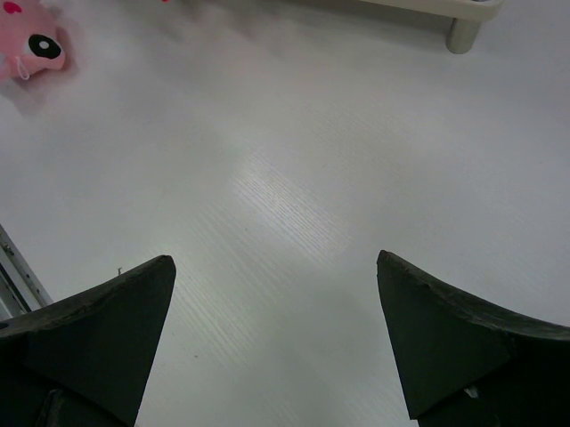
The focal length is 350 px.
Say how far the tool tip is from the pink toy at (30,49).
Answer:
43.3 centimetres
